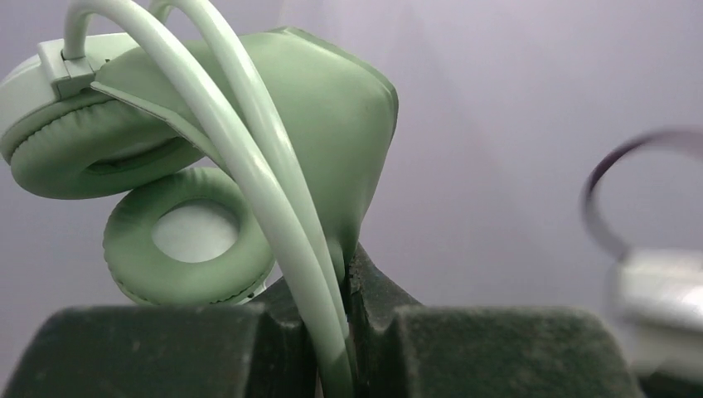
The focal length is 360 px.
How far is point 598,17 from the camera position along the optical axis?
449 millimetres

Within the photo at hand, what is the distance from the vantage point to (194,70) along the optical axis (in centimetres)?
7.3

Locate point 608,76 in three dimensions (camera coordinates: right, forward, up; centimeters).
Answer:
(32.5, 43.5, 15.5)

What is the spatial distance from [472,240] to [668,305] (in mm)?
325

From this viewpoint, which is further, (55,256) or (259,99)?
(55,256)

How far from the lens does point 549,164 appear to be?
45.0 cm

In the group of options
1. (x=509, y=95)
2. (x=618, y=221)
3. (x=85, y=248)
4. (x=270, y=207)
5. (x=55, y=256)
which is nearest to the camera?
(x=270, y=207)

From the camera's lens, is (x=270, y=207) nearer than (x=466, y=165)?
Yes

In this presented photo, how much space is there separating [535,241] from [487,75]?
23.2 cm

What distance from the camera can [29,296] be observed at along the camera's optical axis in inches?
19.60

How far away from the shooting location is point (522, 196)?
458 millimetres

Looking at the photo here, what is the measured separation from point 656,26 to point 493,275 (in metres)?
0.358

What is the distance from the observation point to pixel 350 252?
113mm

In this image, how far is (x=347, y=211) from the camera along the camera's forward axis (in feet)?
0.358

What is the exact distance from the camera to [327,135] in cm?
10.4

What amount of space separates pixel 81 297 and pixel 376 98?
65.3cm

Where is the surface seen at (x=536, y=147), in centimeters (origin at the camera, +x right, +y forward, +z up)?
(24.6, 45.7, 7.1)

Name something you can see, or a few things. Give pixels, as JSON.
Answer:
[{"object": "padded band", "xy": [332, 108]}]
